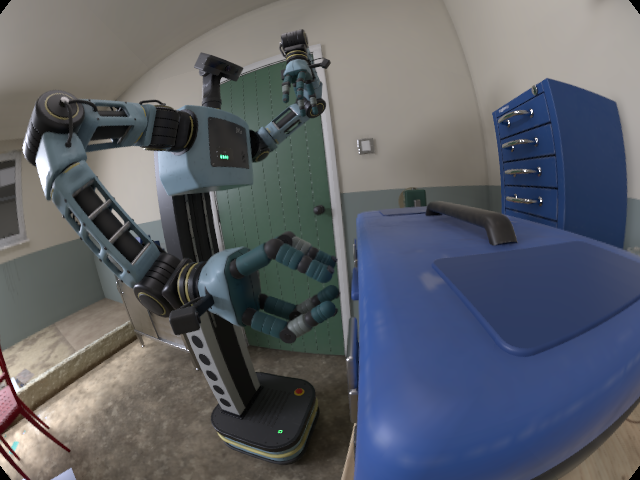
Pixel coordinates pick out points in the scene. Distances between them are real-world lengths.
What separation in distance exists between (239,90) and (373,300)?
1651 millimetres

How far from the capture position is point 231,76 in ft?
1.927

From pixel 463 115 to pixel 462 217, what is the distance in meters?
1.245

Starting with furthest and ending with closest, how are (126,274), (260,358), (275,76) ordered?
(260,358) > (275,76) > (126,274)

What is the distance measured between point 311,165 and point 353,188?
10.63 inches

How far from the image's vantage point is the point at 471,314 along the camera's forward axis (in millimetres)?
62

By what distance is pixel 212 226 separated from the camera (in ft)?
2.602

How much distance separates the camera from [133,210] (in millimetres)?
1786

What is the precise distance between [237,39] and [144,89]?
1.116 metres

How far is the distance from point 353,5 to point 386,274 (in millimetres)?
1733

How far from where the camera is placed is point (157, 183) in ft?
2.030

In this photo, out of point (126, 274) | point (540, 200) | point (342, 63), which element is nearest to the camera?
point (126, 274)

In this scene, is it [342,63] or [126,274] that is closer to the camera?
[126,274]

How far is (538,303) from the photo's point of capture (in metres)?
0.052

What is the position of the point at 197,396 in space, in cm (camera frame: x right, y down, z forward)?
(-78.7, 100.5, 113.9)

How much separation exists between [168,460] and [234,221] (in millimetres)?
1516

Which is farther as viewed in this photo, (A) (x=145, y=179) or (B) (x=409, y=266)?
(A) (x=145, y=179)

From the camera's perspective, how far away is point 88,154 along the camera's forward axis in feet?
6.341

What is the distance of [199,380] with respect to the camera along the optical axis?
1293 millimetres

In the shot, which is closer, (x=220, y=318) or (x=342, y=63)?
(x=220, y=318)

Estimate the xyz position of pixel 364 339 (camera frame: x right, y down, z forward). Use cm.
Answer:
(1.5, 3.4, 7.5)

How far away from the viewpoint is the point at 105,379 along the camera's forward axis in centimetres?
108.9

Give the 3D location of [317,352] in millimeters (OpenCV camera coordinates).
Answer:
(-18, 808, 1564)
